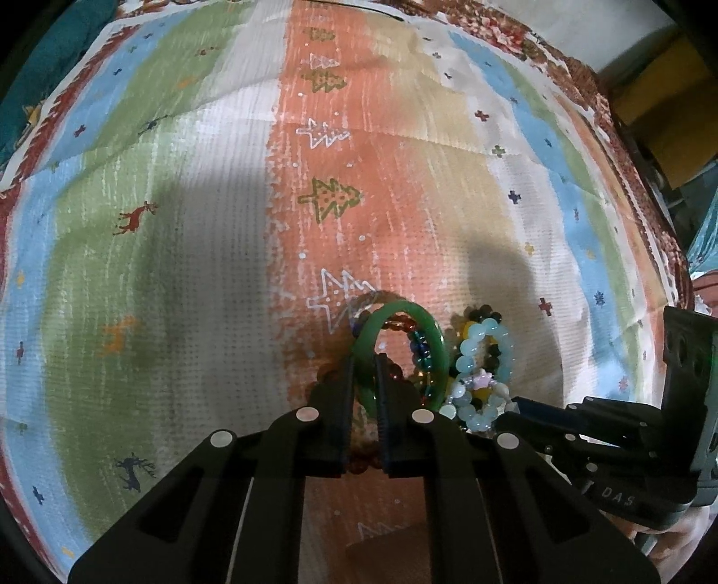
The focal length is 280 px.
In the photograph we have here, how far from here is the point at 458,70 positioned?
11.58 inches

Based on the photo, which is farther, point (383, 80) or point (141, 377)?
point (383, 80)

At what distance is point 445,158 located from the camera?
0.221 meters

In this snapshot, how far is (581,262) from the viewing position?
0.253 meters

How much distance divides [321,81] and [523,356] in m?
0.295

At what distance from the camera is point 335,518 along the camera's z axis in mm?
126

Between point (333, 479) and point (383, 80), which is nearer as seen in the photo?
point (333, 479)

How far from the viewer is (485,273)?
0.199 metres

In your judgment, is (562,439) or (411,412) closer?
(411,412)

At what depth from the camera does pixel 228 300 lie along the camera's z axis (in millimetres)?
141

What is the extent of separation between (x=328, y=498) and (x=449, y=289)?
6.18 inches

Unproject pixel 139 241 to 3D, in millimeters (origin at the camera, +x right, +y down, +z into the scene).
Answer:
(-143, -36, 131)

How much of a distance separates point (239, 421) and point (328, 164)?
176 mm

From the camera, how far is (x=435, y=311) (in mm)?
178

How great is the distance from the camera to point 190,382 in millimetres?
122

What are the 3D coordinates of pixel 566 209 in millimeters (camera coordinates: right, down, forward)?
(256, -110, 266)

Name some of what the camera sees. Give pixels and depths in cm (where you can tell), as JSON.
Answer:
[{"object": "green bangle", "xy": [406, 321]}, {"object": "striped cloth", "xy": [224, 224], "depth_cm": 15.1}]

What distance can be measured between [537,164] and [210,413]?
394 millimetres
